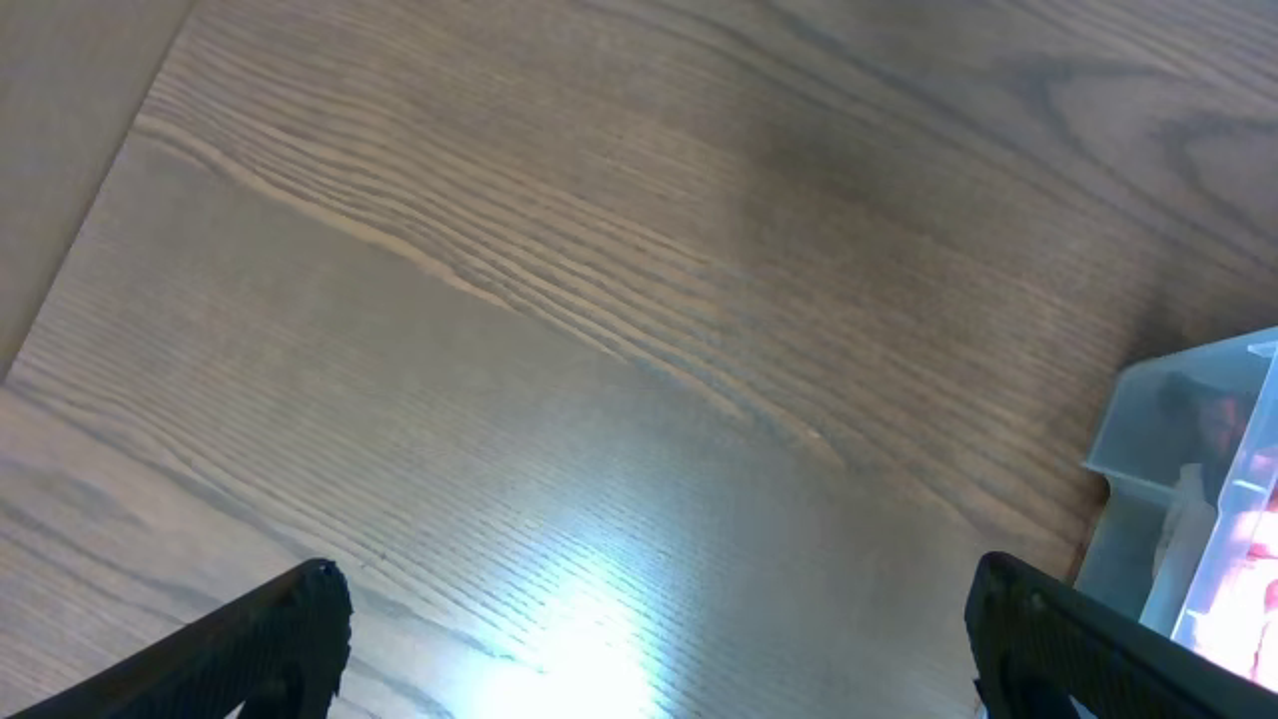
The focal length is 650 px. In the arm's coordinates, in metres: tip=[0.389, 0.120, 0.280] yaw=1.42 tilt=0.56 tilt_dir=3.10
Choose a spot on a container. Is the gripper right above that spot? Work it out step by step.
Container: at (1179, 450)
Going straight down, the gripper lands at: (675, 465)
Error right in the picture ≈ 0.231 m
Error up in the picture ≈ 0.013 m
Picture right, in the arm's axes = (cos(yaw), sin(yaw)) = (cos(1.42), sin(1.42)) = (0.150, 0.989)
Picture up, in the arm's axes = (-sin(yaw), cos(yaw)) = (-0.989, 0.150)
Move = error right · picture right + error up · picture up = 0.231 · (0.150, 0.989) + 0.013 · (-0.989, 0.150) = (0.022, 0.230) m
New position = tip + move = (0.389, 0.120) + (0.022, 0.230) = (0.411, 0.350) m
Length of the move = √(0.022² + 0.230²) = 0.231 m
Lined up (within 0.02 m)? 0.231 ≥ 0.02, so no
